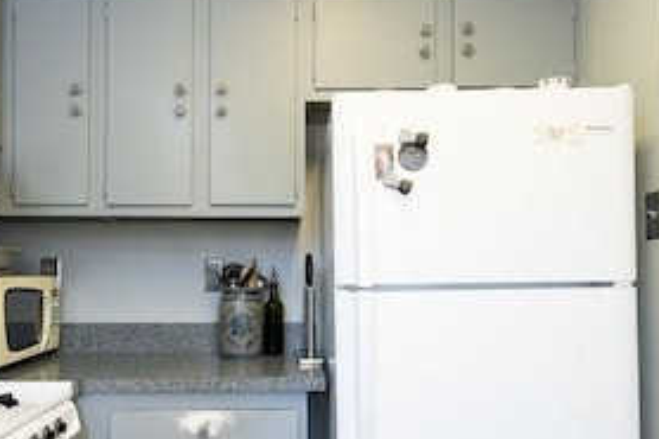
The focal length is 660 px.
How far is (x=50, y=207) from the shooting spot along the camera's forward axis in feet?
7.19

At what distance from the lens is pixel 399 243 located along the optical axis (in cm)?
171

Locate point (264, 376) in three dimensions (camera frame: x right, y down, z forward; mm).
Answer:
(-200, 469, 1917)

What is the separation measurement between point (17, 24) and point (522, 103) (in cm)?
165

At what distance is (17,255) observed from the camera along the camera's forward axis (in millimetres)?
2262

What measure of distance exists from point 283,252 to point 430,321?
3.23 ft

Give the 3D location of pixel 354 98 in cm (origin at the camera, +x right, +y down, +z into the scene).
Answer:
(5, -31, 177)

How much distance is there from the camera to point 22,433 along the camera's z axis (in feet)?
4.65

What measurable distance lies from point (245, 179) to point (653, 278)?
1255 millimetres

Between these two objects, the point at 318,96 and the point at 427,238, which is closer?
the point at 427,238

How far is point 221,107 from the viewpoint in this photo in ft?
7.45

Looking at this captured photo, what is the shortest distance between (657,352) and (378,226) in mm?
807

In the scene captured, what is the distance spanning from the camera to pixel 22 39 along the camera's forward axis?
223cm

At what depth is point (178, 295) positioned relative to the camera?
2.52 m

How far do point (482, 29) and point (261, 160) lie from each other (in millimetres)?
872

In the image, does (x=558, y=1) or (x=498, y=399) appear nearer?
(x=498, y=399)

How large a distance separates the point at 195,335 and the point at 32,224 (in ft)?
2.52

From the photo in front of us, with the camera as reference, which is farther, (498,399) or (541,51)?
(541,51)

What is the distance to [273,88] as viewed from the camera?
229 centimetres

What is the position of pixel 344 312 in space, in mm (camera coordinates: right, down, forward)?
(33, 245, 1709)

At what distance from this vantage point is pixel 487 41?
7.81 feet
